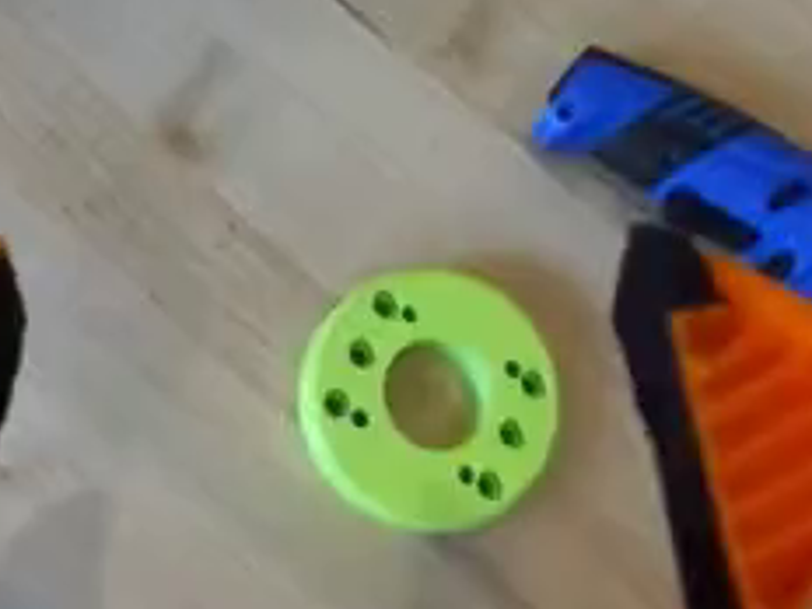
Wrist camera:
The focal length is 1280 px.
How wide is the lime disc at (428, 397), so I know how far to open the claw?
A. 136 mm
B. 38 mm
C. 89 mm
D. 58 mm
C.
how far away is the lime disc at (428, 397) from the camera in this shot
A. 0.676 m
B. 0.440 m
B.
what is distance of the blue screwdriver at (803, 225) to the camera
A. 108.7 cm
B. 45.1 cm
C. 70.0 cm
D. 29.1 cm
B.
